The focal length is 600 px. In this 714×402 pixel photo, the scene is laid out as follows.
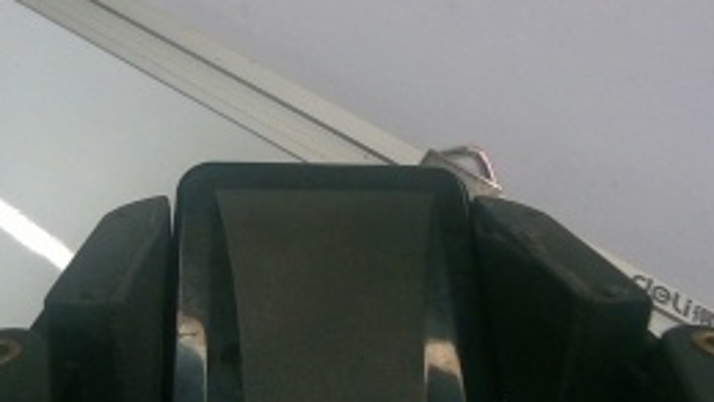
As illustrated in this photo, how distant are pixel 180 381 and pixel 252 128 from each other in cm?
7.3

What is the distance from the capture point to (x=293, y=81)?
15.9 cm

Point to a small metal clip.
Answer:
(470, 163)

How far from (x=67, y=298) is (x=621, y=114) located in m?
0.156

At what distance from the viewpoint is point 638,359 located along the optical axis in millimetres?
75

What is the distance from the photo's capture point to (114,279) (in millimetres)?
70

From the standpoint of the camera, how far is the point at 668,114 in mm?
179

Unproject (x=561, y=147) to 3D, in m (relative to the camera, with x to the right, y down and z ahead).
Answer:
(0.052, -0.013, 0.165)

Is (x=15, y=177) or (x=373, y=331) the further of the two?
(x=15, y=177)

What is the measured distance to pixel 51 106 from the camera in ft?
0.430

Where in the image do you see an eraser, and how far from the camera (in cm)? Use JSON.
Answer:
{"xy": [323, 334], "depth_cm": 8.3}

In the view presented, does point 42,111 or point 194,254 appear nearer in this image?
point 194,254

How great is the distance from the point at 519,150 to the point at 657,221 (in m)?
0.037

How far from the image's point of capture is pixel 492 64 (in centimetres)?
17.6

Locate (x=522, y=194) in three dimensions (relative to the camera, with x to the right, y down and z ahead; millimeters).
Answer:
(40, -1, 155)

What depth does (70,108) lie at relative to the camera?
132 mm

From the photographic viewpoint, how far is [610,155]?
0.548ft

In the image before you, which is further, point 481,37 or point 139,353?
point 481,37

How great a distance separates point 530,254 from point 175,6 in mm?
124
